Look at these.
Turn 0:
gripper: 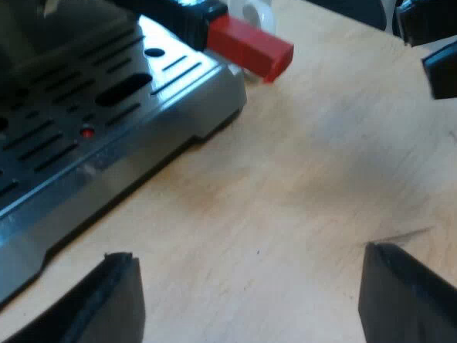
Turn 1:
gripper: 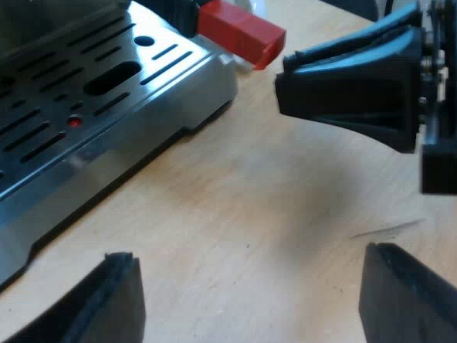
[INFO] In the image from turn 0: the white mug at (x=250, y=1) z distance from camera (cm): 45.4
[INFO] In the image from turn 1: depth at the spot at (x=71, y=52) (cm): 38.9
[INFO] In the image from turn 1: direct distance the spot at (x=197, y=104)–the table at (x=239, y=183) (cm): 7.5
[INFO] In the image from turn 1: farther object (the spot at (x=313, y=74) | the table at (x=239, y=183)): table at (x=239, y=183)
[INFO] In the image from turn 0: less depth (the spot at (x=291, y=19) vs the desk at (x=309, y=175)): desk at (x=309, y=175)
